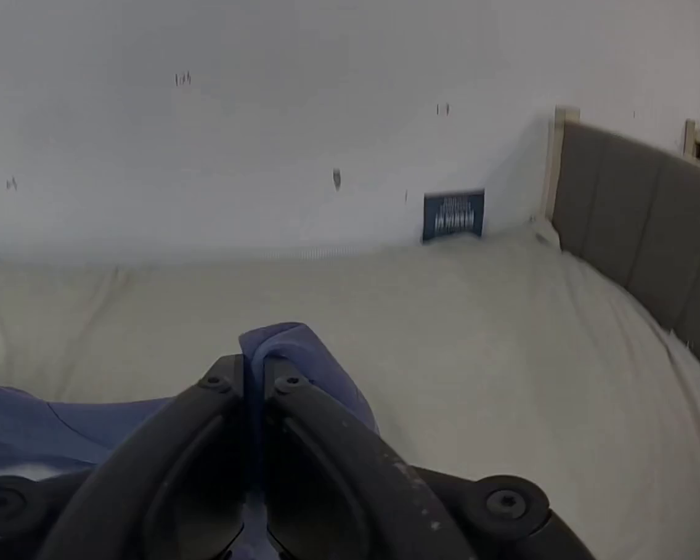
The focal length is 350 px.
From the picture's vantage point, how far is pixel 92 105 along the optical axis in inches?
24.12

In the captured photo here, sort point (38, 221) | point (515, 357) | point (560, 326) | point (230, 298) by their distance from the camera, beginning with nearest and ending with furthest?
point (515, 357) < point (560, 326) < point (230, 298) < point (38, 221)

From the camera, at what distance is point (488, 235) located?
3.051 feet

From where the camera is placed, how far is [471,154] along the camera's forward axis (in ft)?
2.72

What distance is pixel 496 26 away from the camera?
26.33 inches

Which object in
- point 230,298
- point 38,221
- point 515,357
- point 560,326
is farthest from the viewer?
point 38,221

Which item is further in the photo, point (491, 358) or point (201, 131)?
point (201, 131)

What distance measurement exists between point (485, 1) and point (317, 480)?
0.96m

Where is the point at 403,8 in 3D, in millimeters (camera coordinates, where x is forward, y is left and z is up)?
(625, -160, 587)

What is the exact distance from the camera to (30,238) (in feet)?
2.51

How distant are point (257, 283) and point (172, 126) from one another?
423 mm

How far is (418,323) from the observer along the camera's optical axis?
0.62m

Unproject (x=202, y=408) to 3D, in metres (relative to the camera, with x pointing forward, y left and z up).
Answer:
(0.080, 0.035, -0.034)

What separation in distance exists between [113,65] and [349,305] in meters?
0.77

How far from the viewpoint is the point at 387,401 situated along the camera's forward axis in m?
0.47

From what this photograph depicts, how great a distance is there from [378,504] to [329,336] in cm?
53.8

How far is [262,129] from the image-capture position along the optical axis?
0.72 meters

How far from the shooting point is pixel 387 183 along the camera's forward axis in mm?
837

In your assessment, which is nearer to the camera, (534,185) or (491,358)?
(491,358)

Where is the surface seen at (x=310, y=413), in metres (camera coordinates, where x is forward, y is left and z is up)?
(0.083, 0.008, -0.033)

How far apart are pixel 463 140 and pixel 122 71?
860mm

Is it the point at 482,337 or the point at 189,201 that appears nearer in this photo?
the point at 482,337

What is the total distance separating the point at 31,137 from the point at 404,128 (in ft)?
3.33
